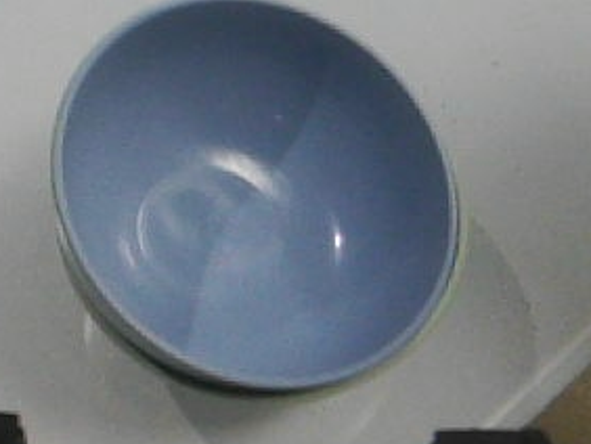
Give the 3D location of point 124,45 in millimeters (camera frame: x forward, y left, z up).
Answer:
(327, 55, 56)

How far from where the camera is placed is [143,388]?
14.28 inches

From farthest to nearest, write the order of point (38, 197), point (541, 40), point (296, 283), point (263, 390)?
point (541, 40) > point (38, 197) > point (296, 283) > point (263, 390)

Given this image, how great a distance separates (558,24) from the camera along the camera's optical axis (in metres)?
0.45

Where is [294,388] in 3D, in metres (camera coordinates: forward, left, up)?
(0.300, 0.000, -0.049)

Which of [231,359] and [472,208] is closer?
[231,359]

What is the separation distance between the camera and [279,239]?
1.221ft

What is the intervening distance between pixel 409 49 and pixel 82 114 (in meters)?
0.17

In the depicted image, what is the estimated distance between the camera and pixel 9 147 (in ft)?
1.31

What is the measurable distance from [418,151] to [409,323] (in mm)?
67

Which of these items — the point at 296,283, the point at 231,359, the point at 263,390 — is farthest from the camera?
the point at 296,283

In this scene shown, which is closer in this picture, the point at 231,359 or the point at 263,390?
the point at 263,390

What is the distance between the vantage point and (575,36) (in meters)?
0.45

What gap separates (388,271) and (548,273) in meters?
0.08

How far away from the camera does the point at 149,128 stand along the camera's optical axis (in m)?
0.36

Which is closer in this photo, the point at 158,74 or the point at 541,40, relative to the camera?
the point at 158,74

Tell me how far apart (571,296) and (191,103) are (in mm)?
161

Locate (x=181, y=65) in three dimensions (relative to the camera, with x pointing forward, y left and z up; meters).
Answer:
(0.355, 0.040, 0.054)

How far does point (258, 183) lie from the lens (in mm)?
378

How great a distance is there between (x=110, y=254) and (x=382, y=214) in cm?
9.8

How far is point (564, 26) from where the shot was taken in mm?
451

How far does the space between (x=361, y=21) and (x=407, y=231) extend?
12.3cm

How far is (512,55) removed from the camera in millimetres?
442
